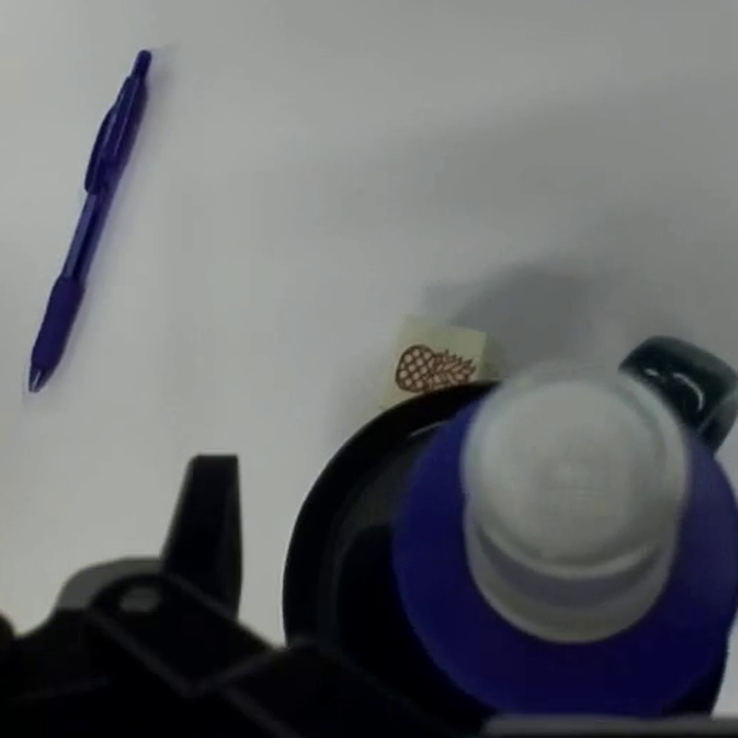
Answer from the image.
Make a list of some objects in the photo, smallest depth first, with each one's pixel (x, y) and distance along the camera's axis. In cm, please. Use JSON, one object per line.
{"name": "black plate", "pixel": [339, 587], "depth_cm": 25.4}
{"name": "small white block", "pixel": [428, 356], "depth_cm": 32.1}
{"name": "blue pen", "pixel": [117, 129], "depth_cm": 41.8}

